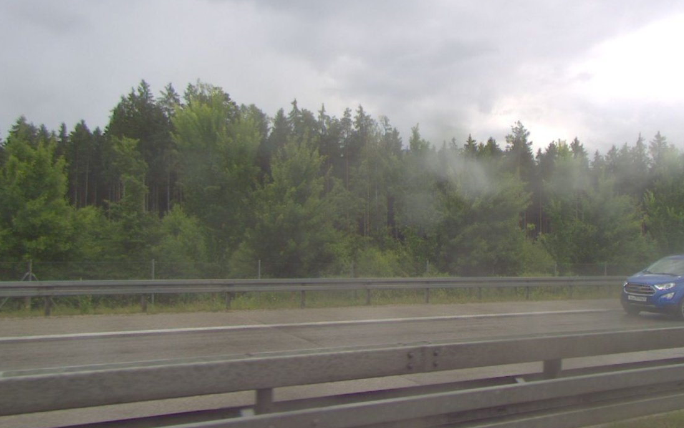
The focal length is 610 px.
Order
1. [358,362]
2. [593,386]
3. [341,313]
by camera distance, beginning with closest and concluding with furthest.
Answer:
[358,362]
[593,386]
[341,313]

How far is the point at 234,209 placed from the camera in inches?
780

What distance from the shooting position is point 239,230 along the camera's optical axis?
19115 mm

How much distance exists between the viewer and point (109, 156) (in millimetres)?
18113

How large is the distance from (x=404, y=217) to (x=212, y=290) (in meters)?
8.32

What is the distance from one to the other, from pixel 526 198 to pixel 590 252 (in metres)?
5.63

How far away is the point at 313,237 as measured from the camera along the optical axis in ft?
65.6

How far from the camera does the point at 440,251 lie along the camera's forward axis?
22262 millimetres

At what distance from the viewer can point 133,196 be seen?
18409mm

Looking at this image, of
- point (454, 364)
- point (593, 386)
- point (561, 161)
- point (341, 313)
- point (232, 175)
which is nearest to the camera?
point (454, 364)

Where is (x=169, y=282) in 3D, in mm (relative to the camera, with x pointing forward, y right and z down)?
(15026, -4103, 1578)

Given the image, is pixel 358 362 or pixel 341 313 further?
pixel 341 313

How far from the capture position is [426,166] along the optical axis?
2212 cm

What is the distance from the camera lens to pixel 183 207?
61.7ft

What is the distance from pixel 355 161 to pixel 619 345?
1759 centimetres

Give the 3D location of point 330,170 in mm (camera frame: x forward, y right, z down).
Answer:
(21397, -367, -1425)

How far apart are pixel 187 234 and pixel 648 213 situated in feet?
71.0

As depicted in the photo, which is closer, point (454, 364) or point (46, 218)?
point (454, 364)

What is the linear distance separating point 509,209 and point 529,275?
11.4ft

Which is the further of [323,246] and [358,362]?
[323,246]

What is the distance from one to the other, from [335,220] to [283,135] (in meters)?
3.21

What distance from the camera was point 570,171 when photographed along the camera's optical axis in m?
25.1

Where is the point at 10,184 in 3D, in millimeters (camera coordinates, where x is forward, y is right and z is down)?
(16273, -8305, -704)
